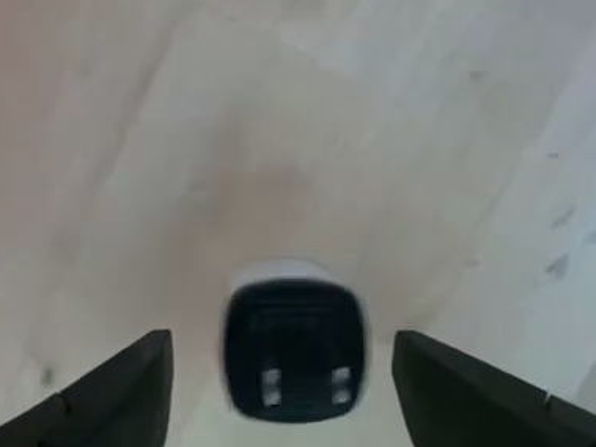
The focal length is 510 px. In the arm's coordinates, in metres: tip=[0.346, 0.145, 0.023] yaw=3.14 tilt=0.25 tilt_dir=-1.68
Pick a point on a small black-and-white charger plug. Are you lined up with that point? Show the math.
Small black-and-white charger plug: at (296, 353)
Going straight down, the gripper lands at: (282, 347)
Error right in the image ≈ 0.003 m
Error up in the image ≈ -0.001 m
Image right, in the arm's axes = (cos(yaw), sin(yaw)) = (cos(3.14), sin(3.14)) = (-1.000, 0.002)
Image up, in the arm's axes = (-sin(yaw), cos(yaw)) = (-0.002, -1.000)
Move = error right × image right + error up × image up = 0.003 × (-1.000, 0.002) + (-0.001) × (-0.002, -1.000) = (-0.003, 0.001) m
Goal = tip + move = (0.346, 0.145) + (-0.003, 0.001) = (0.343, 0.146) m
Distance to move = √((-0.003)² + 0.001²) = 0.003 m
Lined up (within 0.02 m)? 0.003 < 0.02, so yes
